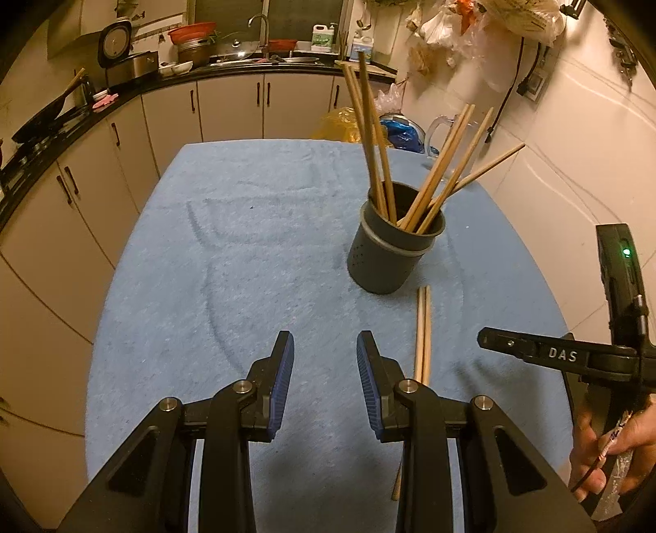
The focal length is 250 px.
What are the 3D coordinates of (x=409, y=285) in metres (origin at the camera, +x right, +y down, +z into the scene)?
(0.101, 0.014, 0.294)

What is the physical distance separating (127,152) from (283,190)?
1.174 meters

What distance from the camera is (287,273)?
0.279 metres

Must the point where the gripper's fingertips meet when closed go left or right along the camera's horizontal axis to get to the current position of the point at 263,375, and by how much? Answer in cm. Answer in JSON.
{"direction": "left", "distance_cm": 2.3}

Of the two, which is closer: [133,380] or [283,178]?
[133,380]

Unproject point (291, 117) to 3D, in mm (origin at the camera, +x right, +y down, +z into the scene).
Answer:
(-193, -866, 1194)

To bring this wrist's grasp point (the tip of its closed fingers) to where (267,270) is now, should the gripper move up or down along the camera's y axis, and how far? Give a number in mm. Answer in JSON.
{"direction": "up", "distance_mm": 39}

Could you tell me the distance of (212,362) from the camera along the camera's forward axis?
20.5cm

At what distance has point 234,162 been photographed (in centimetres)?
40.7

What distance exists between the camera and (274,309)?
250 mm

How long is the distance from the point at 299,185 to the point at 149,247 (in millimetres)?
243

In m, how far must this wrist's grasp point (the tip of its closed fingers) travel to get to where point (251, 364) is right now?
0.116

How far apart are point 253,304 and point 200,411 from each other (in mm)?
184

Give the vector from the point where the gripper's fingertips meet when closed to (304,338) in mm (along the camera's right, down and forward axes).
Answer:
(-21, 27, 105)

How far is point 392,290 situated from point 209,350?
20.3 centimetres

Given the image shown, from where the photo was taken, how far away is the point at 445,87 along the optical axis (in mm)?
696

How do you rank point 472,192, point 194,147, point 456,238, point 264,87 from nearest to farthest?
point 456,238 < point 194,147 < point 472,192 < point 264,87

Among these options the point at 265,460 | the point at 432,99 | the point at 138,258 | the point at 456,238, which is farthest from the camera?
the point at 432,99

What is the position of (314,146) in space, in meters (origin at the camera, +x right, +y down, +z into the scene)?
(-0.025, -0.265, 0.477)

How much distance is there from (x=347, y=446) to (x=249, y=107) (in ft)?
4.775

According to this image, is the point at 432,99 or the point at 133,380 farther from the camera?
the point at 432,99

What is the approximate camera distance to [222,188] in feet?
1.167

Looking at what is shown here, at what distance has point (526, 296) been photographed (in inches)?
12.45

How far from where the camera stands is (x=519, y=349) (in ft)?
0.452

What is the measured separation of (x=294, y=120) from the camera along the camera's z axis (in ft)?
3.982
